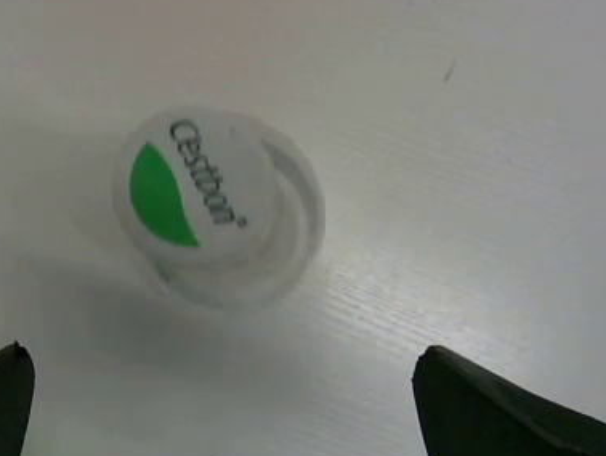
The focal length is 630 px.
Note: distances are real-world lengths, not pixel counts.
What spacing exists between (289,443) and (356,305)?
8.4cm

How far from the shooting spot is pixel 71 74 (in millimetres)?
341

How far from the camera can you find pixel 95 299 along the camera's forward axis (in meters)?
0.336

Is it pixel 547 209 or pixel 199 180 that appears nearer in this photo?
pixel 199 180

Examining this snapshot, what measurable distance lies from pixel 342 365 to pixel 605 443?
0.258m

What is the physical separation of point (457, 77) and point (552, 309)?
0.442 feet

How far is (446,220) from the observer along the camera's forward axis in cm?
35.1

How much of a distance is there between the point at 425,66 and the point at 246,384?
0.649 feet

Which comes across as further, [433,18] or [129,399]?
[433,18]

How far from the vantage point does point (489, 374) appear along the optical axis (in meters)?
0.122

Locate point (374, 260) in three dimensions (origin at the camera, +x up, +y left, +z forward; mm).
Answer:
(-18, -38, 348)

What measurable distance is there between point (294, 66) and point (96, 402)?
21.3 cm

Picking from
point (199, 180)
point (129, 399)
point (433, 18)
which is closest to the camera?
point (199, 180)

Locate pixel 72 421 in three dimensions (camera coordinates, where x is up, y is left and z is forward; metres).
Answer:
(-0.107, 0.127, 0.331)

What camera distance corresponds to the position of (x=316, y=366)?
0.342 meters

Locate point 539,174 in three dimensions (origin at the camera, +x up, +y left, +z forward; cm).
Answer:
(2.8, -12.6, 35.6)

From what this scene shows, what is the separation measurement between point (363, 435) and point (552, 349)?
0.112 metres

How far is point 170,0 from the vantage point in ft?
1.140

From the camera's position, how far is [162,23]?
346 mm

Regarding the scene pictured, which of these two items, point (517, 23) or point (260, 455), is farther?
point (517, 23)

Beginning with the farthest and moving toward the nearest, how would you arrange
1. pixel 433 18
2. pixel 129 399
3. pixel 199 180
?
pixel 433 18 > pixel 129 399 > pixel 199 180

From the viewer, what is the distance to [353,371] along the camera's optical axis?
1.127 feet

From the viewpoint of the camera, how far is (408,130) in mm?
353
